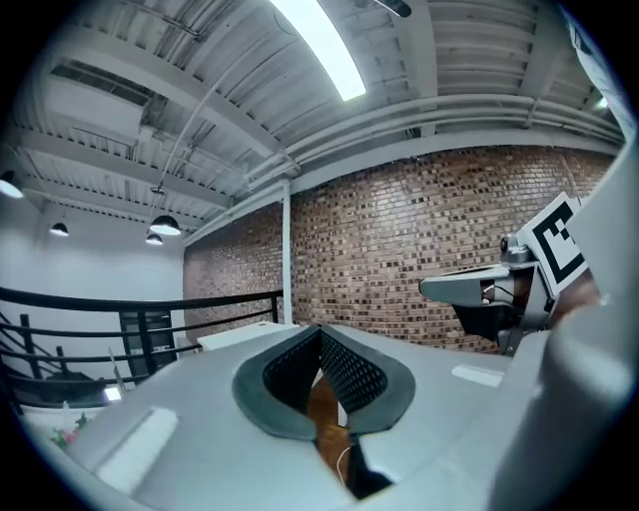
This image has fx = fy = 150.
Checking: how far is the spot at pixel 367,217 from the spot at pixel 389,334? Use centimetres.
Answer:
125 cm
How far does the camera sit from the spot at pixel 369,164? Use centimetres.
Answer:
161 cm
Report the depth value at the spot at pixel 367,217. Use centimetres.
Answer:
158 cm
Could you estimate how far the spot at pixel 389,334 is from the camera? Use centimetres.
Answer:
132 cm
